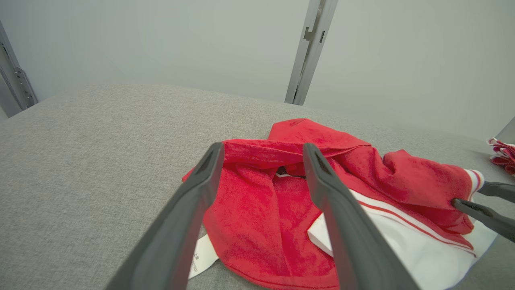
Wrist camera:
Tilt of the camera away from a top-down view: 51°
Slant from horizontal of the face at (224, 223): 15°
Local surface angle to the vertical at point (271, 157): 10°
